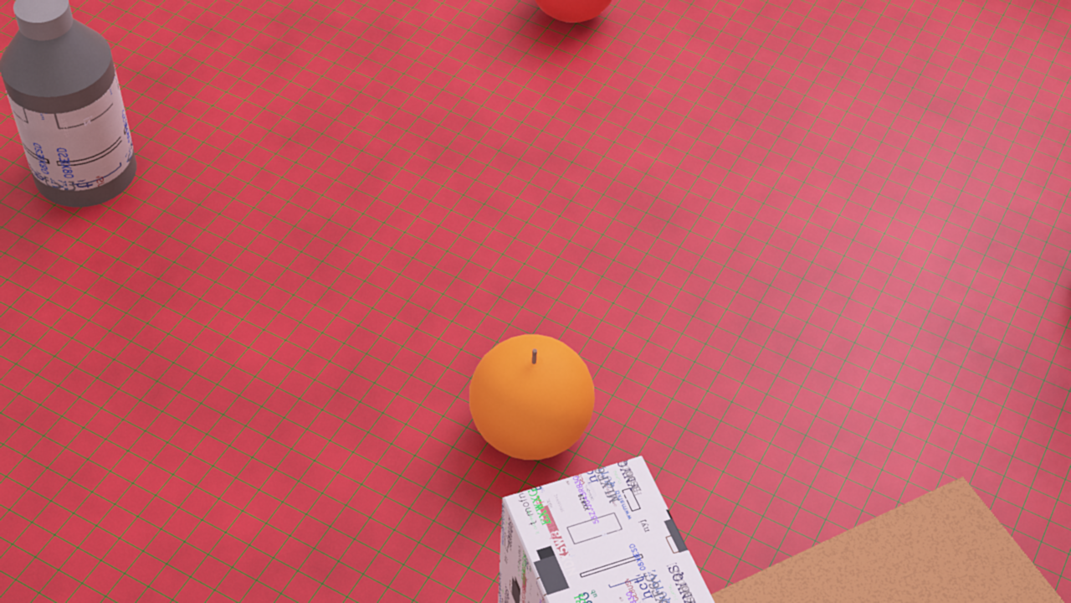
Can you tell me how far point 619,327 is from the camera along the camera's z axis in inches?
35.40

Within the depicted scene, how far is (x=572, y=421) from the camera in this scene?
2.634 ft

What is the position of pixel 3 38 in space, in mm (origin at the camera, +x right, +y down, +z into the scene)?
(-359, -177, 1035)

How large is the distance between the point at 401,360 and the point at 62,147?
23.8 centimetres

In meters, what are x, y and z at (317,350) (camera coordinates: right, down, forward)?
(-0.125, 0.028, 0.880)

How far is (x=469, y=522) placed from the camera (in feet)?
2.664

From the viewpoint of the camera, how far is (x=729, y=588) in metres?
0.756

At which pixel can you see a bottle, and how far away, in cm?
(67, 105), 87.8 cm

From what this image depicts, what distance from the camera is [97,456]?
829mm

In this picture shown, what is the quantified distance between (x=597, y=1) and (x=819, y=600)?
0.460 meters

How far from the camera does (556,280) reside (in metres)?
0.920

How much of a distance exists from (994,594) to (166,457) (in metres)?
0.437

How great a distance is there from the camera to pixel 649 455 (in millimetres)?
843

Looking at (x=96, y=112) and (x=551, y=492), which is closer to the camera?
(x=551, y=492)

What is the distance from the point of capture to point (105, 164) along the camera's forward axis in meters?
0.924

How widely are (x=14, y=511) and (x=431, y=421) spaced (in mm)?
225

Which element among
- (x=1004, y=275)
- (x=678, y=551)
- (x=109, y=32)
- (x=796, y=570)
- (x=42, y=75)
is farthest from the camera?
(x=109, y=32)

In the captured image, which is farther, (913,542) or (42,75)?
(42,75)
